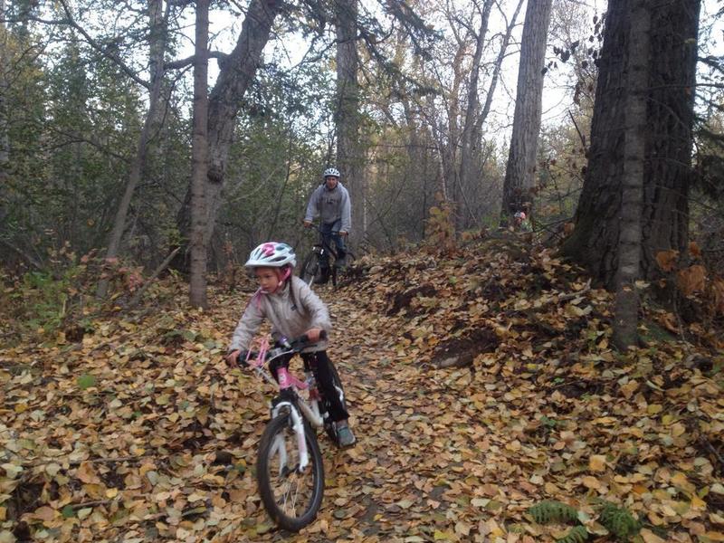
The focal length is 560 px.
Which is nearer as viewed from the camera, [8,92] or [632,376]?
[632,376]

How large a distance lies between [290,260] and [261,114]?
5.53 meters

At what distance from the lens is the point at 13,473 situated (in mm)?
4102

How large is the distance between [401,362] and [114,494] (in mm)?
3745

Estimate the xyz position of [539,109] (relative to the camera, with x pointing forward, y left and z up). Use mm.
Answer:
(12023, -3833, 3501)

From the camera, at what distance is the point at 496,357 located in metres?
6.30

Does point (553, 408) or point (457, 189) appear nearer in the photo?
point (553, 408)

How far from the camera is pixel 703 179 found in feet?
20.3

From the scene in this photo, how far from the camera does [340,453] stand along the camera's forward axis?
487cm

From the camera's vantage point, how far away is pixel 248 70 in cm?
1020

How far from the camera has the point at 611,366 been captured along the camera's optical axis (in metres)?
5.38

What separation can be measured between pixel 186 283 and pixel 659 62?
319 inches

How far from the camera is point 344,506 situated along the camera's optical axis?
4180 millimetres

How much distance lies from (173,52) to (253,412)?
6.02 m

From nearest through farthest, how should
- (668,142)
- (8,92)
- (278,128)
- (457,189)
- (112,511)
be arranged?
(112,511), (668,142), (8,92), (278,128), (457,189)

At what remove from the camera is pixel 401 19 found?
869cm

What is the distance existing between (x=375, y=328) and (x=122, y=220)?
4447 millimetres

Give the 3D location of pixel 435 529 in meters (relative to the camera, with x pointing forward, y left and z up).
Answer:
(3.71, -0.49, -1.72)

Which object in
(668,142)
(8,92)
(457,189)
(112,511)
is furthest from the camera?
(457,189)

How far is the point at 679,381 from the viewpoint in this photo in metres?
4.92

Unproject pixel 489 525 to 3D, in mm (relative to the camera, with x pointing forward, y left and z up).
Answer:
(3666, -836, -1668)

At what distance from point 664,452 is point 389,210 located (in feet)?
43.7

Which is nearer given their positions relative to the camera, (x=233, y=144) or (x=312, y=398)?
(x=312, y=398)
